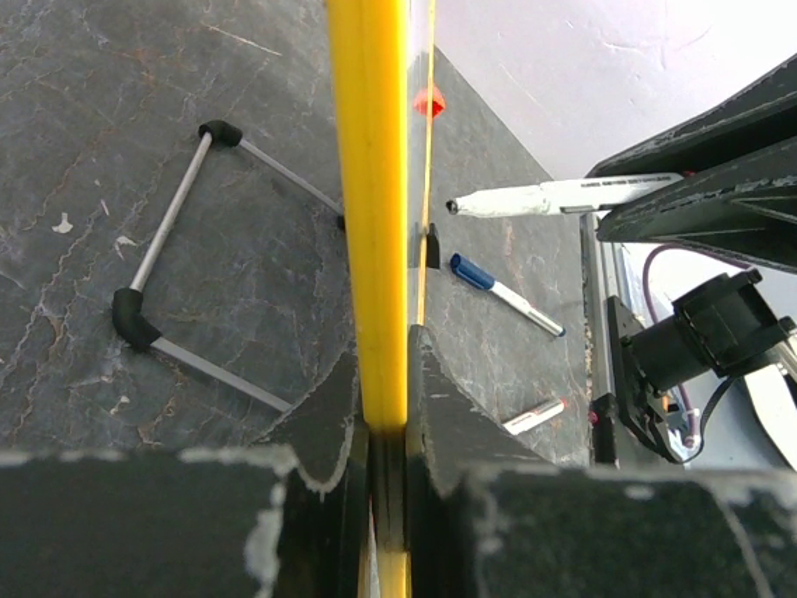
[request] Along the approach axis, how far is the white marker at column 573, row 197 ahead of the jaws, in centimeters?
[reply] Still 5.0 centimeters.
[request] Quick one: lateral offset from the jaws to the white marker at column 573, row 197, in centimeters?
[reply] Looks like 5.5 centimeters right.
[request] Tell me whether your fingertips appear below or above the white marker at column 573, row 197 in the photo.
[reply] The fingertips appear below the white marker at column 573, row 197 in the photo.
